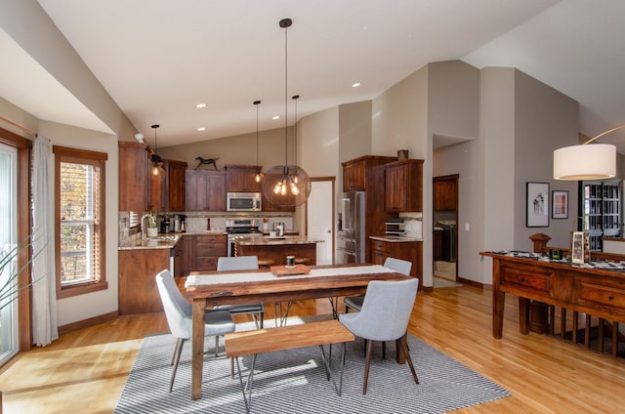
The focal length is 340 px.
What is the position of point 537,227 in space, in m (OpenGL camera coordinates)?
(3.86, -0.36, -5.81)

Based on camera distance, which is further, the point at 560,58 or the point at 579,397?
the point at 560,58

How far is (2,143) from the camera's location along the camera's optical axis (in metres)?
2.92

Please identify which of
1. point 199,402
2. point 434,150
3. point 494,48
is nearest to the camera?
point 199,402

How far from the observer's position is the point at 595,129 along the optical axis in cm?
674

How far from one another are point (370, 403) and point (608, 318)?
1938mm

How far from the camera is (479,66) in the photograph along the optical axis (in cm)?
589

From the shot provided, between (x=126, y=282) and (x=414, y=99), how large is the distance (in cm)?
523

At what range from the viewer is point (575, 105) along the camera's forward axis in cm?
614

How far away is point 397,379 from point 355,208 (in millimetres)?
3821

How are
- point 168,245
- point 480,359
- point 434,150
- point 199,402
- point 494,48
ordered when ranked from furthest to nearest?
point 434,150 → point 494,48 → point 168,245 → point 480,359 → point 199,402

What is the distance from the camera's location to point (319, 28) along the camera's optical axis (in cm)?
344

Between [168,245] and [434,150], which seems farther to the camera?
[434,150]

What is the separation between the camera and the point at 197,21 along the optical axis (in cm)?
274

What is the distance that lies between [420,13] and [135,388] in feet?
14.4

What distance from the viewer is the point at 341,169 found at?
23.3 ft

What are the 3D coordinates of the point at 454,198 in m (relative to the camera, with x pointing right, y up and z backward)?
(2.84, 0.17, -6.76)

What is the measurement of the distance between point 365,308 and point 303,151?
581cm

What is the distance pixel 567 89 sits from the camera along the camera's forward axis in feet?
19.1

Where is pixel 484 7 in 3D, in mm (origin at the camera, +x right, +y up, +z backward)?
(1935, 2242, -3803)

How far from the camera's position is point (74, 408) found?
2311 mm

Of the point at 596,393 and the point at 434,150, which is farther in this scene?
the point at 434,150

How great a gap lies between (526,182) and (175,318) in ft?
18.9
